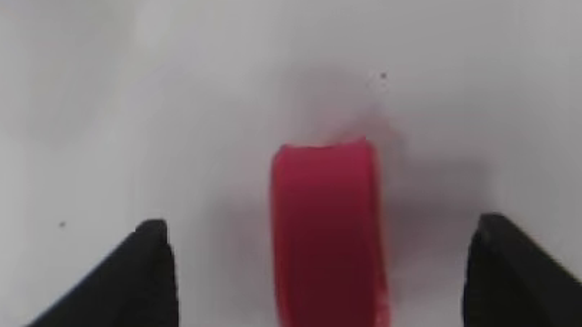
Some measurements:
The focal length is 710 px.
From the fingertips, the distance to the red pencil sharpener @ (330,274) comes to 7 mm.
